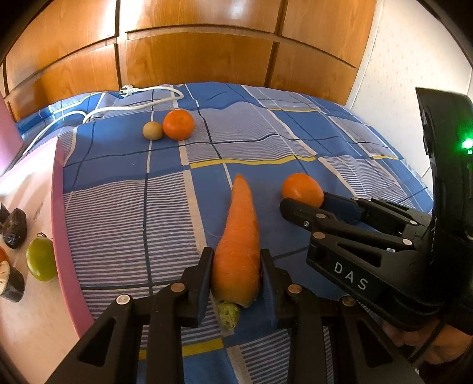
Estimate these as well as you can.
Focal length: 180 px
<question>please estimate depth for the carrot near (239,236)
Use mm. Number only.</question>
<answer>113</answer>
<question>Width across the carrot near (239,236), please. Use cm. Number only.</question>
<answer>2.7</answer>
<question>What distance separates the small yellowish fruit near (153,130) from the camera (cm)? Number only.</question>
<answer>19.3</answer>
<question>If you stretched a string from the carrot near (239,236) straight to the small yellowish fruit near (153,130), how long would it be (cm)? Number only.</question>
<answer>17.2</answer>
